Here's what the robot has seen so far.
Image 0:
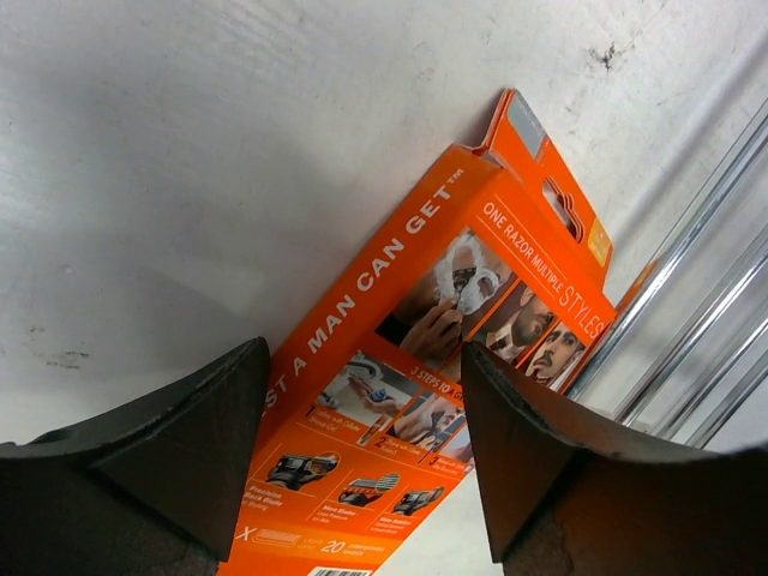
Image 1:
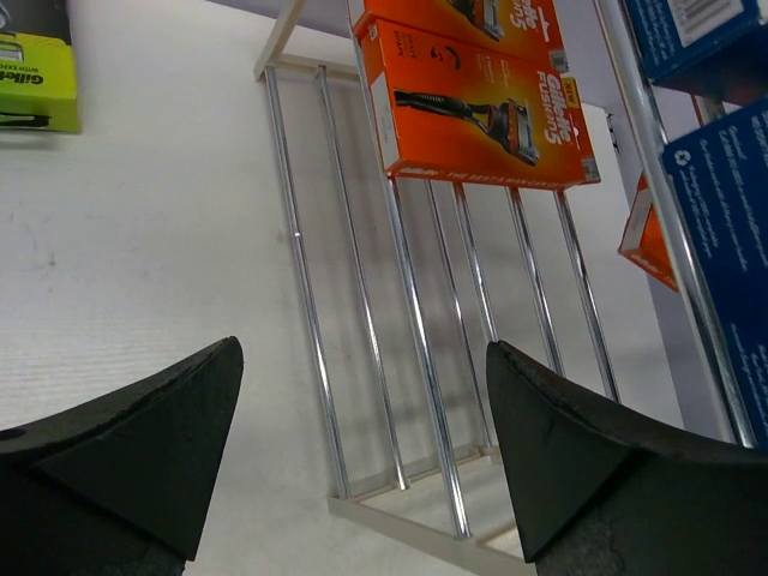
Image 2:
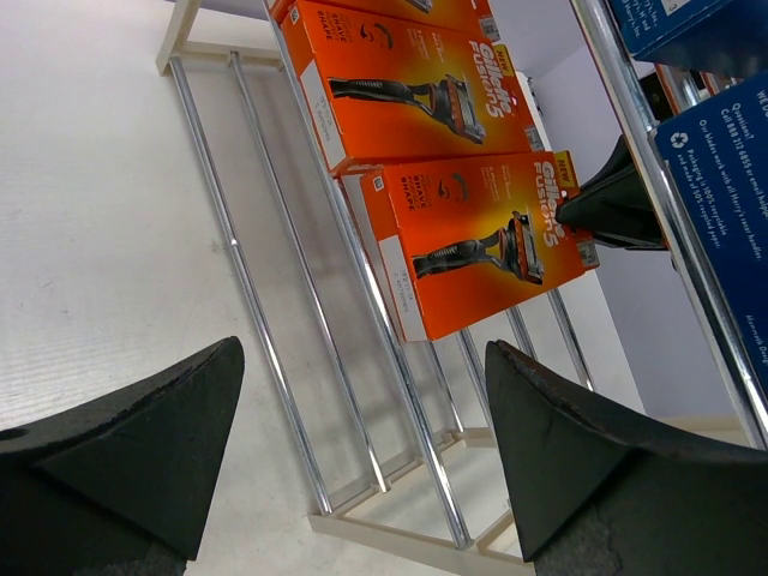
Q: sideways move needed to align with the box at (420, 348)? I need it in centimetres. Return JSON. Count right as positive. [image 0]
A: {"right_cm": 1.7}
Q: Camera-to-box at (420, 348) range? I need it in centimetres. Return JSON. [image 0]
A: {"result_cm": 14.9}
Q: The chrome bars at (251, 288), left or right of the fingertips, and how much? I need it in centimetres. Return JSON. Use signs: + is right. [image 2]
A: {"right_cm": -11.6}
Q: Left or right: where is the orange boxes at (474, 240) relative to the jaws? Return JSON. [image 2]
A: {"result": "right"}
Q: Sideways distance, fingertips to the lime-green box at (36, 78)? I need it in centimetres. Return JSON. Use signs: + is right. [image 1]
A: {"right_cm": -25.0}
